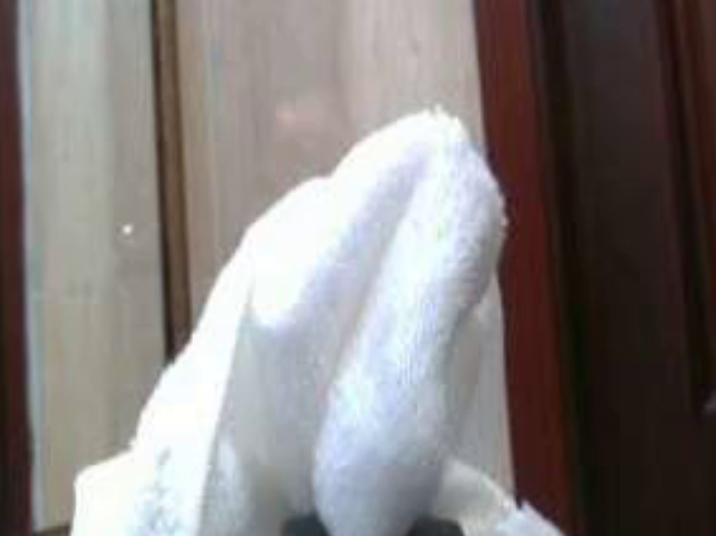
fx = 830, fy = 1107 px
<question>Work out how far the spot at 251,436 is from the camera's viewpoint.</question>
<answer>Roughly 21.4 centimetres</answer>
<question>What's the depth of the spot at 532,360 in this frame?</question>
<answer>Roughly 90.7 centimetres</answer>
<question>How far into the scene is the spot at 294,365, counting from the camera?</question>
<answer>Roughly 21.1 centimetres</answer>
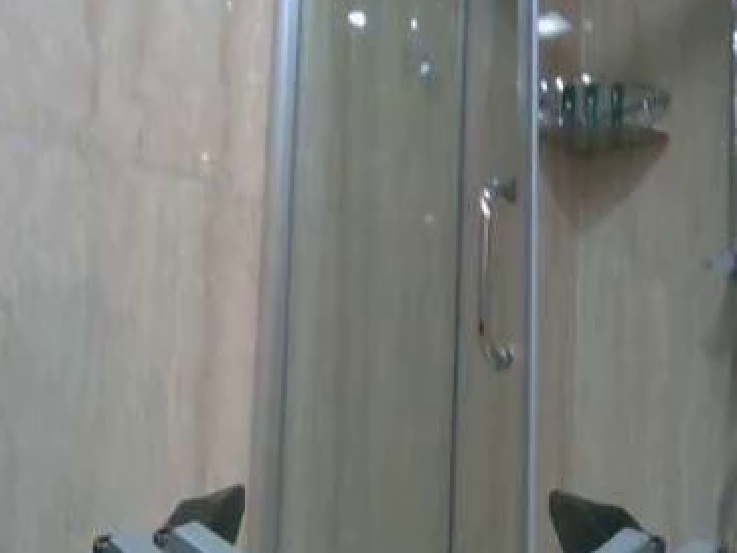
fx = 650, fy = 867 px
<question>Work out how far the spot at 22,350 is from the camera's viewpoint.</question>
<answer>Roughly 79.7 centimetres</answer>
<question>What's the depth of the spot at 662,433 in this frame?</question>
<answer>Roughly 134.0 centimetres</answer>
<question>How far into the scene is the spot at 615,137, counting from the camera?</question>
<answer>Roughly 147.4 centimetres</answer>
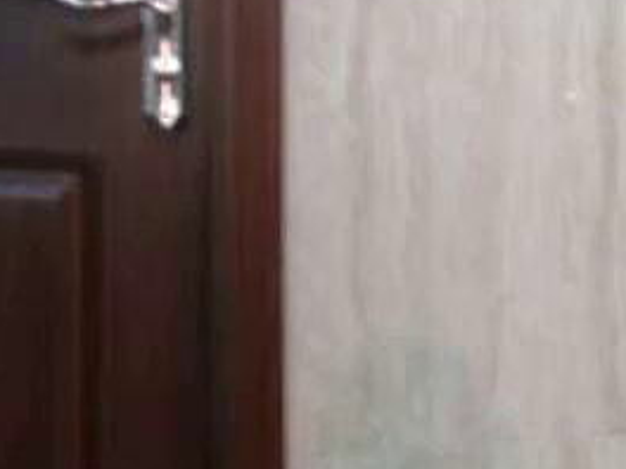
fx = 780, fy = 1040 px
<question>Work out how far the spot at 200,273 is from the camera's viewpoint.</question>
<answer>Roughly 94.0 centimetres</answer>
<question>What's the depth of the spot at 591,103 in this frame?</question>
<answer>Roughly 94.0 centimetres</answer>
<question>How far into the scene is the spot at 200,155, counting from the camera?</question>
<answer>Roughly 95.9 centimetres</answer>
